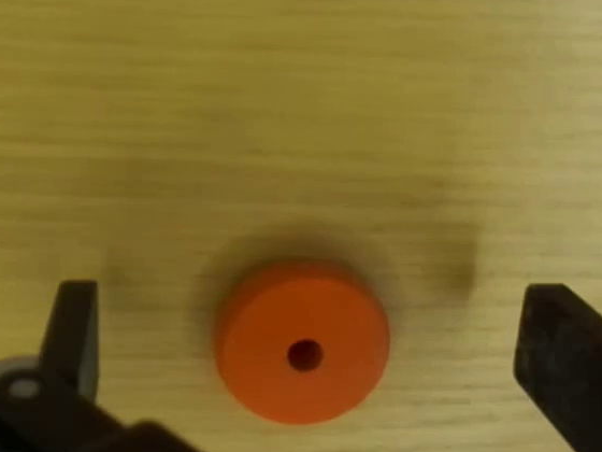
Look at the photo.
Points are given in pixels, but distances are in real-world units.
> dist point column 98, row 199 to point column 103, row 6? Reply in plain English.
Taking depth into account, point column 98, row 199 and point column 103, row 6 are 4 centimeters apart.
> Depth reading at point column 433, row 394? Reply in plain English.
The depth at point column 433, row 394 is 19 centimeters.
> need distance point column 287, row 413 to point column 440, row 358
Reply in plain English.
Between point column 287, row 413 and point column 440, row 358, the distance is 4 centimeters.
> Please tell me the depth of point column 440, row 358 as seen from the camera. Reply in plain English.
The distance from the camera to point column 440, row 358 is 19 centimeters.
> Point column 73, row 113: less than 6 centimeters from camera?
No.
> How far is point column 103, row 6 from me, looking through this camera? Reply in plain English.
Point column 103, row 6 lies at roughly 14 centimeters from the camera.
